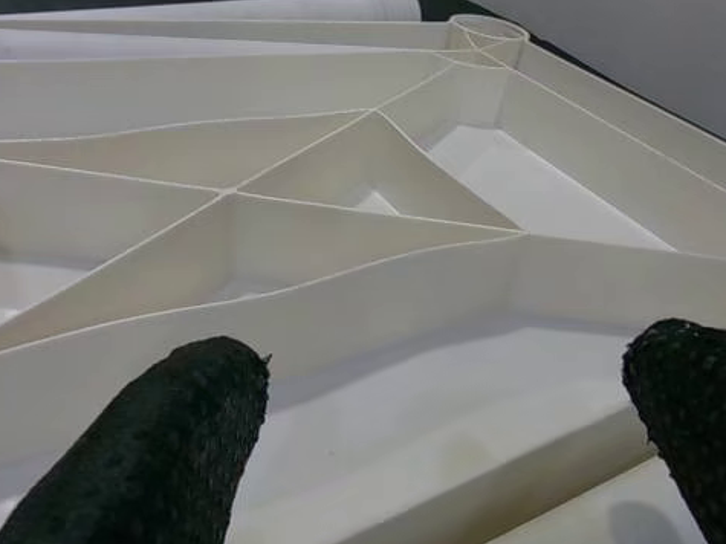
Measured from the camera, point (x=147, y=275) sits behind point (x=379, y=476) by 37 mm.
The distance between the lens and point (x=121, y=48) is 263 mm.
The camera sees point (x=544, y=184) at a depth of 298 mm.
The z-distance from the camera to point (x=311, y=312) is 170 mm.
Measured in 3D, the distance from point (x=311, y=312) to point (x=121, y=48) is 159 mm.
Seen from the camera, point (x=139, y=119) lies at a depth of 260 mm.
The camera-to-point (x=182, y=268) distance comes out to 191 mm.
